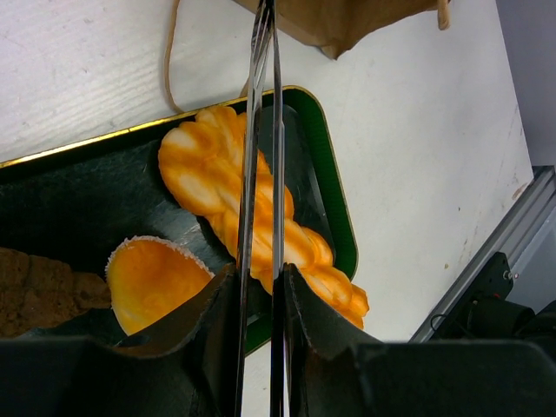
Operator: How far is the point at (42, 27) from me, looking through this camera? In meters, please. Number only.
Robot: 0.19
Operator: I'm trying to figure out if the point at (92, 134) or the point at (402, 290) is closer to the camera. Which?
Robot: point at (92, 134)
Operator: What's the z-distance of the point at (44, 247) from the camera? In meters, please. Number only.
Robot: 0.20
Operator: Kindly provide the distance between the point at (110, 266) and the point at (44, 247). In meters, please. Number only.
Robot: 0.05
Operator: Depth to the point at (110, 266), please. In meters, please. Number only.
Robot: 0.18
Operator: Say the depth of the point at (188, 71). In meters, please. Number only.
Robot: 0.24
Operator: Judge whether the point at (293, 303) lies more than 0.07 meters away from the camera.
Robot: yep
